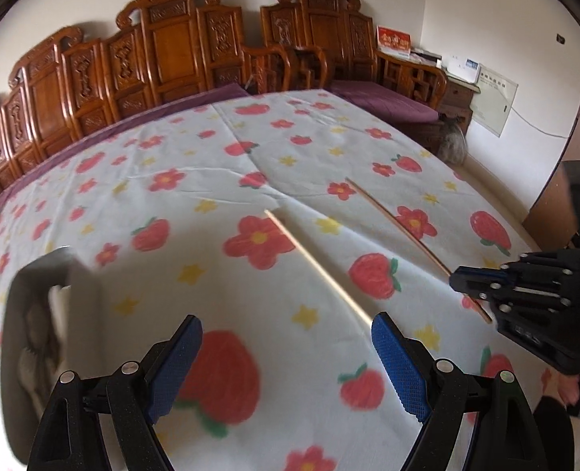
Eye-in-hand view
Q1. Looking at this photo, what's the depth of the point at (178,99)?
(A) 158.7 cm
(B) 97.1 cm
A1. B

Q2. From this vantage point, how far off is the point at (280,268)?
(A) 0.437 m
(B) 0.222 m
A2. B

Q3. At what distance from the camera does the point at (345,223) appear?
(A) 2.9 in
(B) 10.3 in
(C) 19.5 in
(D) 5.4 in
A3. B

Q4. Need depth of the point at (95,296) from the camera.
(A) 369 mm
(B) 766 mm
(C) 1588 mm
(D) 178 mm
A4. D

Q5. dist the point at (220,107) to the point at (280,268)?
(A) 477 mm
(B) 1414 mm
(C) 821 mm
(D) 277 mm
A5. A

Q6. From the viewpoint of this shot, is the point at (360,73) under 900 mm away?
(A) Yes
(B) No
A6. B

